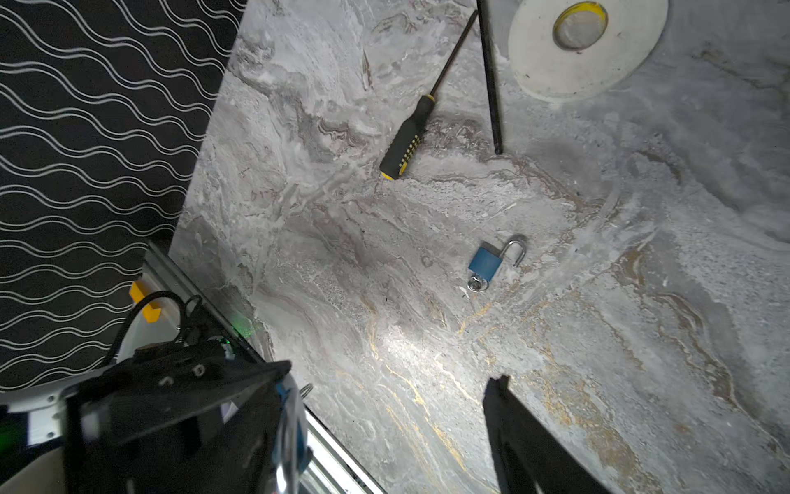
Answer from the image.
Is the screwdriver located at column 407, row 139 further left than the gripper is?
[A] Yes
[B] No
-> [B] No
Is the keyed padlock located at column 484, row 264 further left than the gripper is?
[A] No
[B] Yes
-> [A] No
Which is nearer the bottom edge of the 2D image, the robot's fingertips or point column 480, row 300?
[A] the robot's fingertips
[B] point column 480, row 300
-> [A] the robot's fingertips
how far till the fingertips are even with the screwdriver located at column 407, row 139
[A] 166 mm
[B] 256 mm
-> [B] 256 mm
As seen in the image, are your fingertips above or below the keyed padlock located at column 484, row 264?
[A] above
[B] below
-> [B] below
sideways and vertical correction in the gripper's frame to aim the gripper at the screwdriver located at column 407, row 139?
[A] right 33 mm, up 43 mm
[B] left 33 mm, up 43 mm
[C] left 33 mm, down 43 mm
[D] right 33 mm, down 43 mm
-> [A] right 33 mm, up 43 mm
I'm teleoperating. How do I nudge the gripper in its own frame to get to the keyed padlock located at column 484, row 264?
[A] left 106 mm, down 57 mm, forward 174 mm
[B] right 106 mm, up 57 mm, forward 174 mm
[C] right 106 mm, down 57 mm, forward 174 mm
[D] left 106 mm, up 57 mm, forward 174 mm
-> [C] right 106 mm, down 57 mm, forward 174 mm
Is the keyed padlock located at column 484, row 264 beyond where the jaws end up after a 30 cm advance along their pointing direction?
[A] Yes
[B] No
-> [B] No
